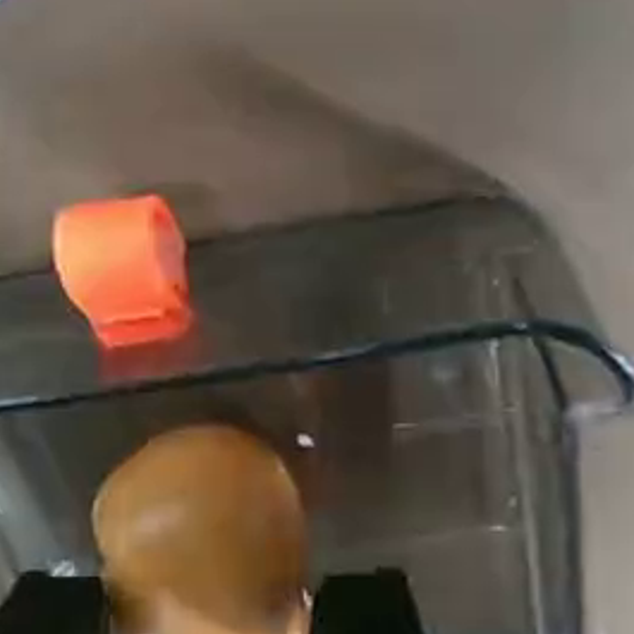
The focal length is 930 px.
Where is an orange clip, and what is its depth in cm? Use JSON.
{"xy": [118, 250], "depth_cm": 12.7}
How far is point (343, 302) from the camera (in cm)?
13.4
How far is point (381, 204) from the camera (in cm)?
15.3
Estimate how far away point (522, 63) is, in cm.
13.8
